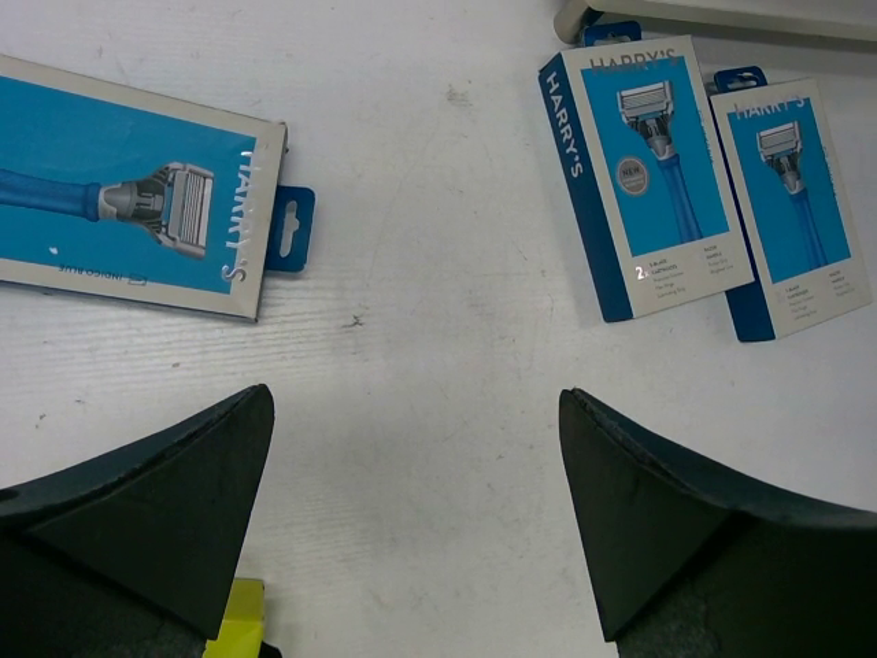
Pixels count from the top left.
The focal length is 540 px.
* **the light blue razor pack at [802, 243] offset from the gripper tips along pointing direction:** 24.0 cm
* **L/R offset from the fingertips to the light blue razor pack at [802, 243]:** right 28.6 cm
